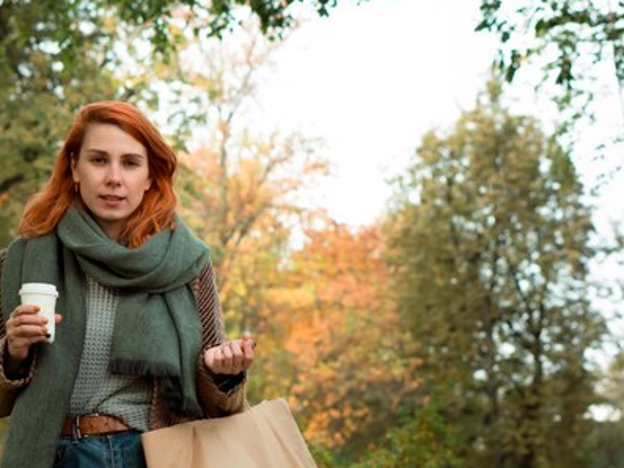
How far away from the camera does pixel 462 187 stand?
31069 millimetres

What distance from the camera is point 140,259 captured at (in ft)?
12.2

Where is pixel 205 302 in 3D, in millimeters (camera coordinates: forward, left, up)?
(3905, 279, -178)

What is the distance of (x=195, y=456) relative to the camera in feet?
12.0

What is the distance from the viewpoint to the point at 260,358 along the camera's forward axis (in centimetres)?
2969

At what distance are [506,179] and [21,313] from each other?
27.6m

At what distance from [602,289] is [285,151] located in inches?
279

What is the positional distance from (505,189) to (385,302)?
3.64 metres

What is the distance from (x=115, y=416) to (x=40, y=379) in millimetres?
211

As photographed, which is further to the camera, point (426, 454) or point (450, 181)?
point (450, 181)

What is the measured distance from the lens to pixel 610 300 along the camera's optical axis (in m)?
30.7

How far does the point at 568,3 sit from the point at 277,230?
69.4ft

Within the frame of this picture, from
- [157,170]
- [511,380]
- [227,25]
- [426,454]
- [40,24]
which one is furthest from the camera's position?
[511,380]

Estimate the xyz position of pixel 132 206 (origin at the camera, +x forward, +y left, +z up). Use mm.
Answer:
(3837, 459, 71)

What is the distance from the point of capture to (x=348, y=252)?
116 ft

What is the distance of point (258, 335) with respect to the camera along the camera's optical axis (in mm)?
30774

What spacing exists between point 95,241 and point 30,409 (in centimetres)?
45

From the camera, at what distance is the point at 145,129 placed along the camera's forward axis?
12.5ft

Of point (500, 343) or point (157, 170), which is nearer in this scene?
point (157, 170)

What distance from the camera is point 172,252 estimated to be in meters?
3.79

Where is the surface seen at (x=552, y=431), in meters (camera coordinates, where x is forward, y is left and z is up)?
(29.79, -4.76, -3.91)

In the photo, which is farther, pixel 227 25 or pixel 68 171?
pixel 227 25

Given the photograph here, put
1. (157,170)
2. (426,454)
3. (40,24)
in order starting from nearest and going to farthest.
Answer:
(157,170) < (426,454) < (40,24)
